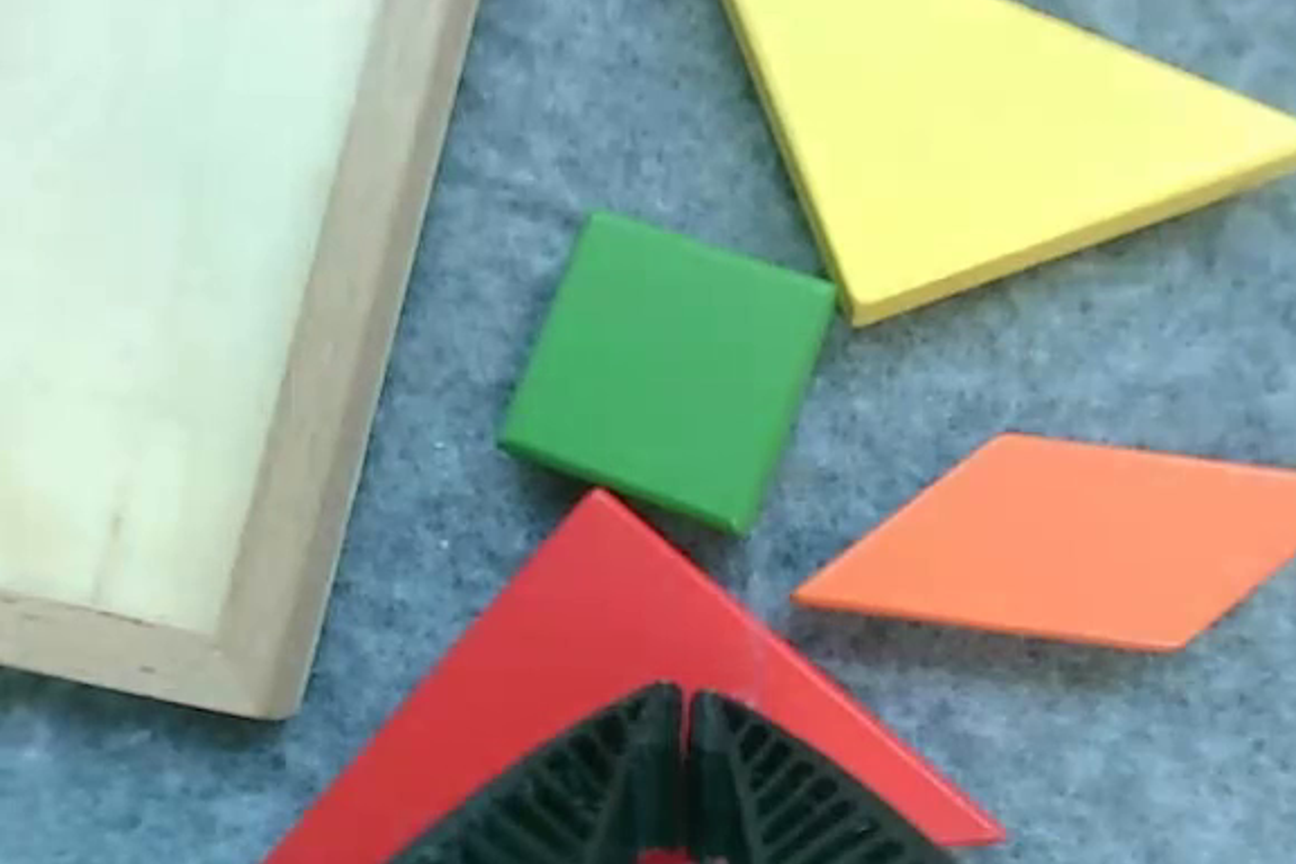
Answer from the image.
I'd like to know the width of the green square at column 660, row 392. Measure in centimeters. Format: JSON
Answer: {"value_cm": 3.5}
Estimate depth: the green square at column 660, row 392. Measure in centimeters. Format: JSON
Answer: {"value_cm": 13.2}
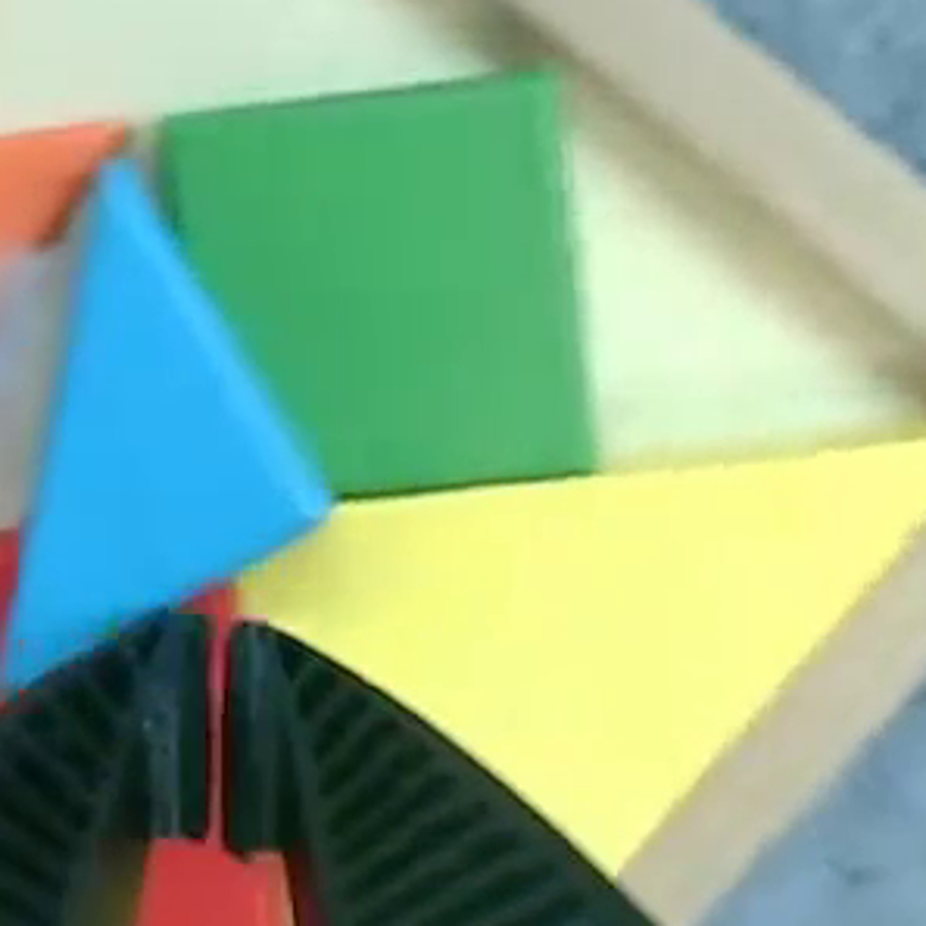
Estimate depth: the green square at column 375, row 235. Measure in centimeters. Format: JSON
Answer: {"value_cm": 12.3}
